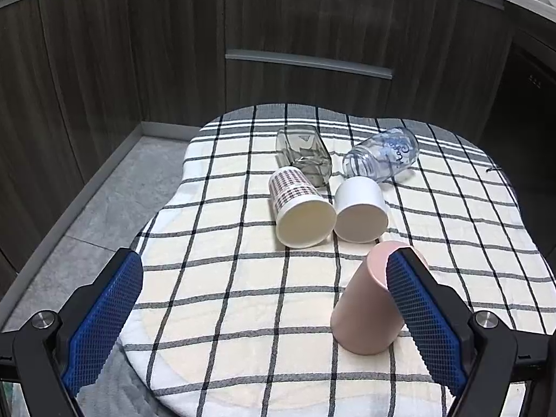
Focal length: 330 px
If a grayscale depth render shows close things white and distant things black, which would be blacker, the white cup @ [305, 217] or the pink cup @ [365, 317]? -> the white cup
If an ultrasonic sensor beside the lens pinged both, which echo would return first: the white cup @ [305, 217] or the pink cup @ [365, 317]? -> the pink cup
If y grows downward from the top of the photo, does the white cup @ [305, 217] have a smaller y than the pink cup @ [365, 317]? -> yes
